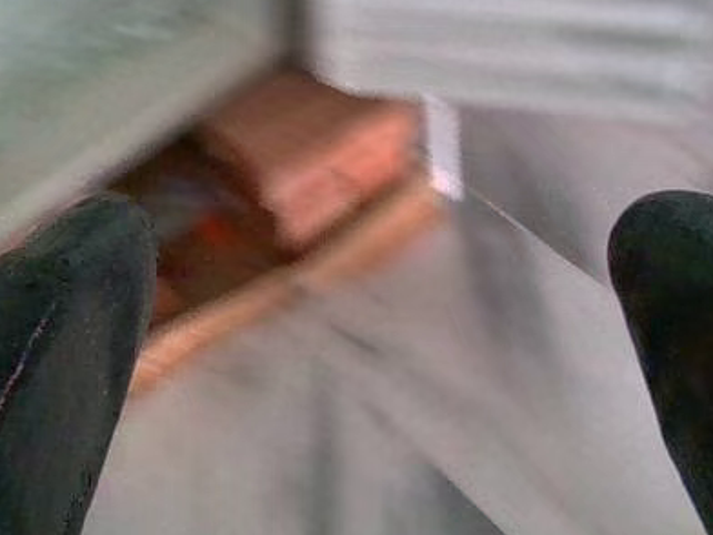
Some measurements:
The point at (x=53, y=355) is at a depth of 0.07 metres.
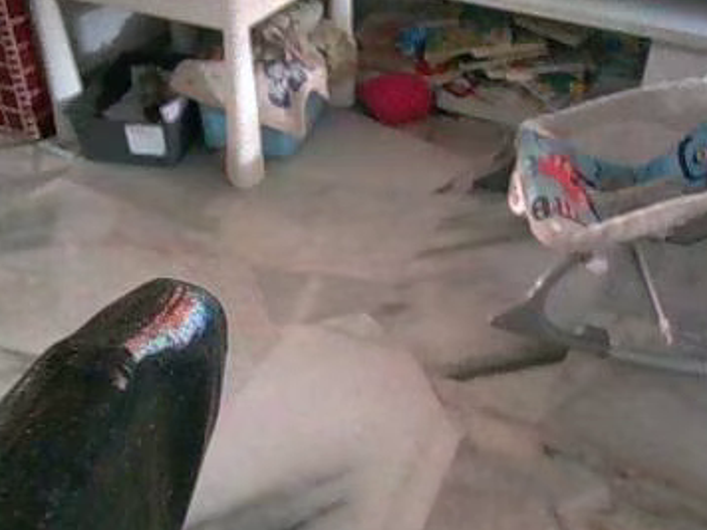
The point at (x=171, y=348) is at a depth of 0.09 metres.
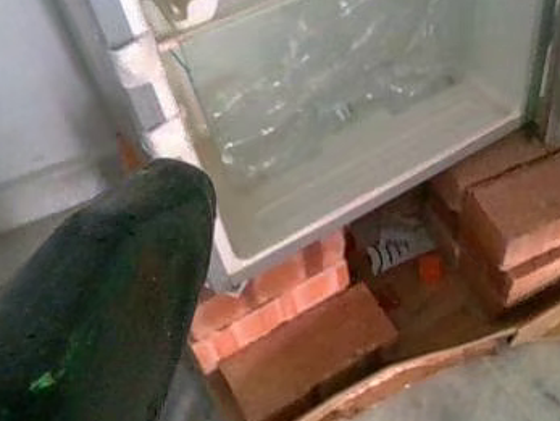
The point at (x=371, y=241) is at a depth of 0.95 metres.
